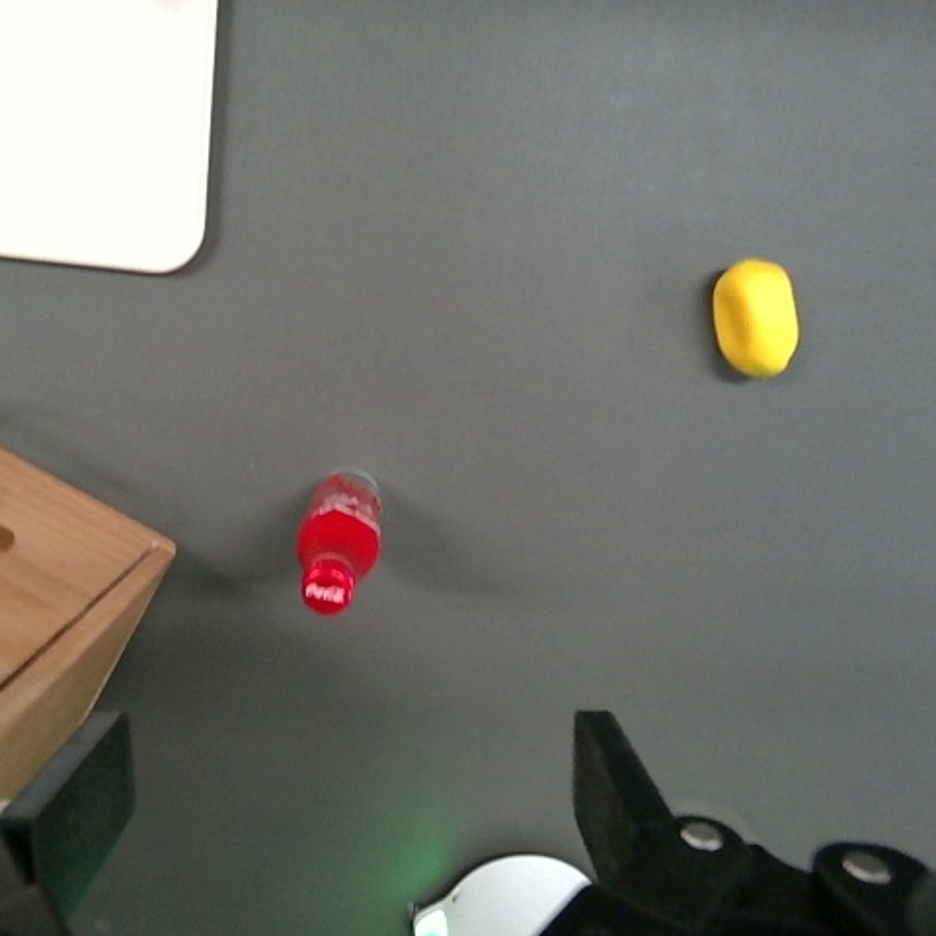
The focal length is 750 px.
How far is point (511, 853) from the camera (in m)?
0.644
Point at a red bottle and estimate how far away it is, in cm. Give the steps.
Pixel: (340, 531)
Edges: (297, 540), (379, 544)
Apparent size = sqrt((379 - 297)**2 + (544 - 540)**2) = 82 px
Physical size ~ 5.0 cm
Depth = focal length * physical size / apparent size = 750 * 5.0 / 82 = 45.7 cm
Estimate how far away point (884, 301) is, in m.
0.552
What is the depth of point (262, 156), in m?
0.520
